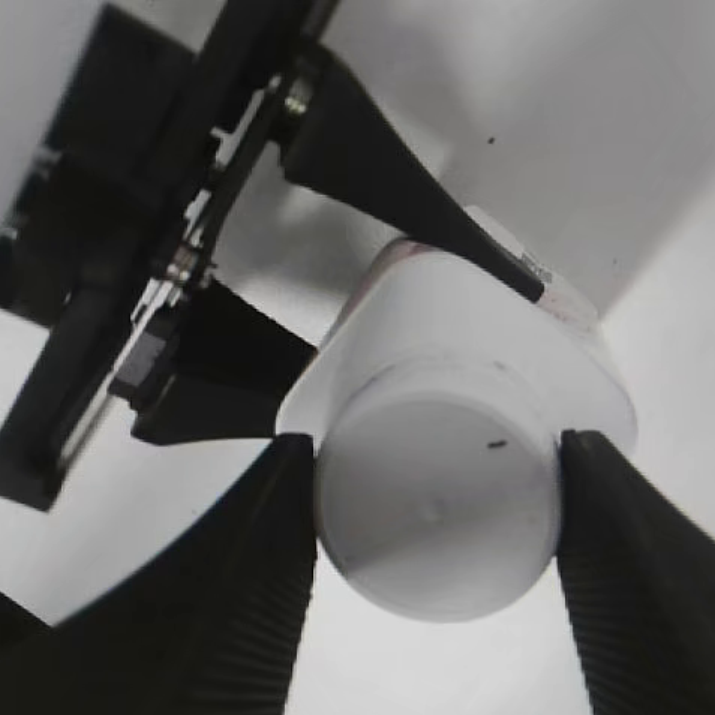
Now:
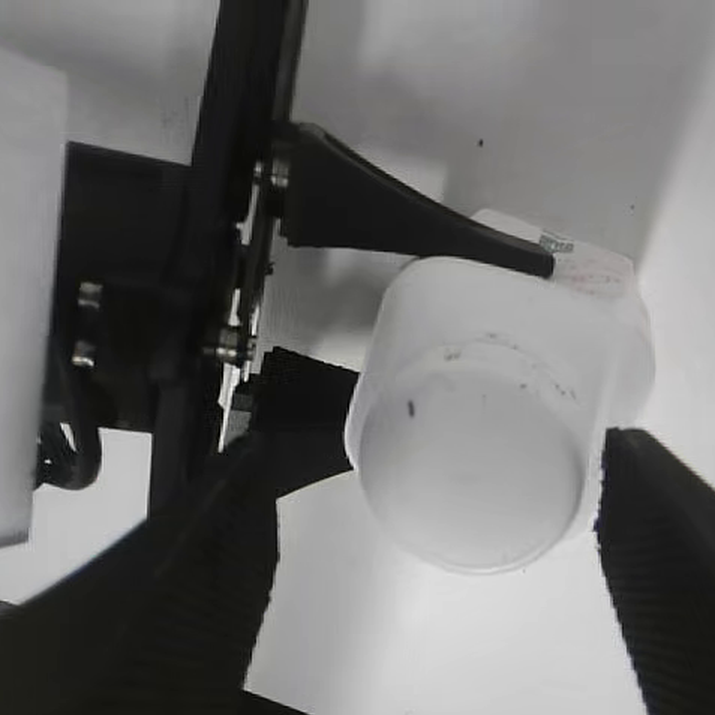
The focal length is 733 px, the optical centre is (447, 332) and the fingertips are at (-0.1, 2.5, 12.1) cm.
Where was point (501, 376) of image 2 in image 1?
[493, 407]
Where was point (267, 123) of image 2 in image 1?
[295, 35]
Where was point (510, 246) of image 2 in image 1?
[509, 261]
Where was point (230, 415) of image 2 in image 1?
[140, 337]
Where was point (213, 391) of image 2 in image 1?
[129, 304]
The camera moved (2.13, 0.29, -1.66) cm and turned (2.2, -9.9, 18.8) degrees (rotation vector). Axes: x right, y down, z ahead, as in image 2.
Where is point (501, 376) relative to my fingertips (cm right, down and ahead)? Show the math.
In image 1: (493, 407)
Lens distortion: small
With the camera's turn undone = (493, 407) rotated by (-2.2, 9.9, -18.8) degrees = (649, 397)
Shift in x = 649 − 501 = 148 px
Pixels from centre = 649 − 447 = 202 px
Depth = (focal length × move right − pixels from centre × move ahead) ÷ shift = (733 × 2.13 − 202 × (-1.66)) ÷ 148 = (1561.29 − (-335.32)) ÷ 148 = 1896.61 ÷ 148 = 12.8 cm
Right of the camera = (x − centre x) × depth ÷ focal length = (501 − 447) × 12.8 ÷ 733 = 0.9 cm
Down from the camera = (y − centre y) × depth ÷ focal length = (376 − 332) × 12.8 ÷ 733 = 0.8 cm
From the fingertips = (right, down, depth) − fingertips = (0.9, 0.8, 12.8) − (-0.1, 2.5, 12.1) = (1.0, -1.7, 0.7) cm
Is that point where the fingertips would close? maybe
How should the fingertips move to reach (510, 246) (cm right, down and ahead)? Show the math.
In image 1: (509, 261)
Lens distortion: small
With the camera's turn undone = (509, 261) rotated by (-2.2, 9.9, -18.8) degrees = (614, 250)
Shift in x = 614 − 510 = 104 px
Pixels from centre = 614 − 447 = 167 px
Depth = (focal length × move right − pixels from centre × move ahead) ÷ shift = (733 × 2.13 − 167 × (-1.66)) ÷ 104 = (1561.29 − (-277.22)) ÷ 104 = 1838.51 ÷ 104 = 17.7 cm
Right of the camera = (x − centre x) × depth ÷ focal length = (510 − 447) × 17.7 ÷ 733 = 1.5 cm
Down from the camera = (y − centre y) × depth ÷ focal length = (246 − 332) × 17.7 ÷ 733 = -2.1 cm
From the fingertips = (right, down, depth) − fingertips = (1.5, -2.1, 17.7) − (-0.1, 2.5, 12.1) = (1.6, -4.6, 5.6) cm
Is that point where the fingertips would close? no
